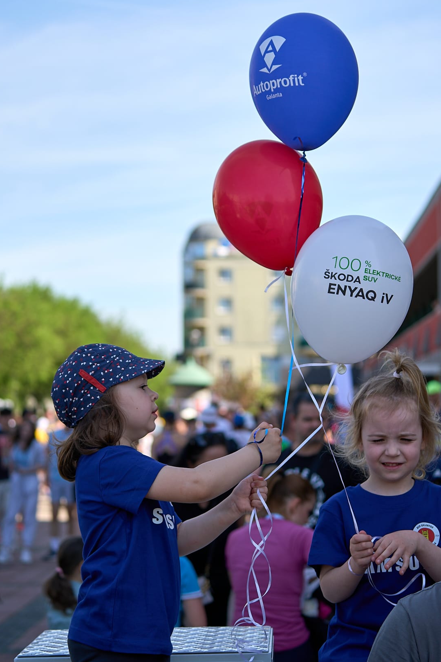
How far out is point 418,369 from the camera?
302 cm

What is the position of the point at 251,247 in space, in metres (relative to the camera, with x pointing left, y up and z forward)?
(-0.13, 0.35, 3.48)

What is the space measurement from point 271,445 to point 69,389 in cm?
68

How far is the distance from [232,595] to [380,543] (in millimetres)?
2475

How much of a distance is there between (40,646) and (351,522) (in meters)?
1.24

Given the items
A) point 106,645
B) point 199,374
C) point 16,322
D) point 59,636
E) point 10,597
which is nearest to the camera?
point 106,645

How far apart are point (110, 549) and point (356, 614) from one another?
855mm

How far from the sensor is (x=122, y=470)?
8.24 ft

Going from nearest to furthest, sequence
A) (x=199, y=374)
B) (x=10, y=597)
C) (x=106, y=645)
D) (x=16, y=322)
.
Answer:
(x=106, y=645), (x=10, y=597), (x=199, y=374), (x=16, y=322)

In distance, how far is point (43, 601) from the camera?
343 inches

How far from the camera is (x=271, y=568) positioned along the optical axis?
4113 millimetres

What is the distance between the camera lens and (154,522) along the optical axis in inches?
102

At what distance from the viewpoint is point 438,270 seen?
34.5 meters

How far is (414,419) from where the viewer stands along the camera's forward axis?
2837 millimetres

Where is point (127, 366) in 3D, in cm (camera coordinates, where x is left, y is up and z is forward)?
(30, -12, 268)

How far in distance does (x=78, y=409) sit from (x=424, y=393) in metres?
1.25

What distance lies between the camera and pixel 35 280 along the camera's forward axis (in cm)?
6163

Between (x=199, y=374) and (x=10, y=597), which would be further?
(x=199, y=374)

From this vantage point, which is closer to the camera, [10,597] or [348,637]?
[348,637]

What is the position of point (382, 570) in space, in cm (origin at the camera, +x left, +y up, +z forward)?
(-53, -79, 268)

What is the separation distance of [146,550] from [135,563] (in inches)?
2.2

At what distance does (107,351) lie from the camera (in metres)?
2.75

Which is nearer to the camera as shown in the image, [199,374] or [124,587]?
[124,587]
